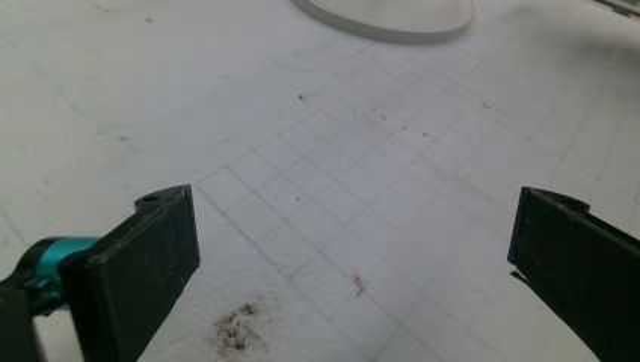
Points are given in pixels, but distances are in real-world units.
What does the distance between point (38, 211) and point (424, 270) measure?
183 millimetres

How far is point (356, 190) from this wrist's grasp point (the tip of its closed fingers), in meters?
0.071

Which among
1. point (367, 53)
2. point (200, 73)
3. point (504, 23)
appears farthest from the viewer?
point (504, 23)

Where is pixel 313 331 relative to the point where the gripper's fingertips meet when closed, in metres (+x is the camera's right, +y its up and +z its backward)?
(-0.012, -0.054, -0.020)

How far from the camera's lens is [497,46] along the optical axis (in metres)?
0.329

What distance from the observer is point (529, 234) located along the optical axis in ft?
0.276

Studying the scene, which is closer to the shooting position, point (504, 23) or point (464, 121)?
point (464, 121)

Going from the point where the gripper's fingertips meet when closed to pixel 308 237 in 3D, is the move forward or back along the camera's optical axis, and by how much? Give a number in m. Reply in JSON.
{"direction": "forward", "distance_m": 0.047}

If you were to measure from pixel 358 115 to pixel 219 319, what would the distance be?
0.505 feet

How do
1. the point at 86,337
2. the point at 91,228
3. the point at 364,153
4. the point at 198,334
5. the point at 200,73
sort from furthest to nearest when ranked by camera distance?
the point at 200,73
the point at 364,153
the point at 91,228
the point at 198,334
the point at 86,337

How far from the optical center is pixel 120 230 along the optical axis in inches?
2.69

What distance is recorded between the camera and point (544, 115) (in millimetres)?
260

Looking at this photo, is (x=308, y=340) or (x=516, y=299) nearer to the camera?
(x=308, y=340)

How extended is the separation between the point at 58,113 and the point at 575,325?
250 mm

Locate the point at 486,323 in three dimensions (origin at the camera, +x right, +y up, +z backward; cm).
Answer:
(7.4, -6.4, -14.5)

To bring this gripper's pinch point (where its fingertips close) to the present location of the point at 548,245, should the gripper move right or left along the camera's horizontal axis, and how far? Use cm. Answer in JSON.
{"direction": "right", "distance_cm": 4.5}

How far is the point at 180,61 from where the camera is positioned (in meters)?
0.239

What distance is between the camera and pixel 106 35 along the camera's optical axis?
0.247 metres

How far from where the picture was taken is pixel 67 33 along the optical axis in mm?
242

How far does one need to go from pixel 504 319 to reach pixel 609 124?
8.65 inches

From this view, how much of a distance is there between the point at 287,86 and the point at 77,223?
0.152 m

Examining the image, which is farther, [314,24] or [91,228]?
[314,24]

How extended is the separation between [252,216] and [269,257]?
0.024 m

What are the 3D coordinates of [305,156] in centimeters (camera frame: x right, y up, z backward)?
(-0.9, 1.5, -19.5)

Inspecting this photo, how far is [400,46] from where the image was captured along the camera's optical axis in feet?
0.982

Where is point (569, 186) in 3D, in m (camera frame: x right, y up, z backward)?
(0.162, -0.004, -0.211)

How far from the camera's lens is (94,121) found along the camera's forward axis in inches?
7.49
